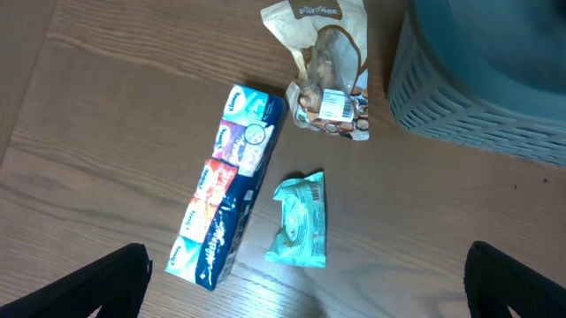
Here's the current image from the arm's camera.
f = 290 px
The correct sideways move for the gripper to line up with the crinkled pale wrapper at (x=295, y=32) is to the right.
Vertical direction in the photo, the small teal packet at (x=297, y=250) to the long blue multipack: up.
Vertical direction in the photo, the long blue multipack to the crinkled pale wrapper: up.
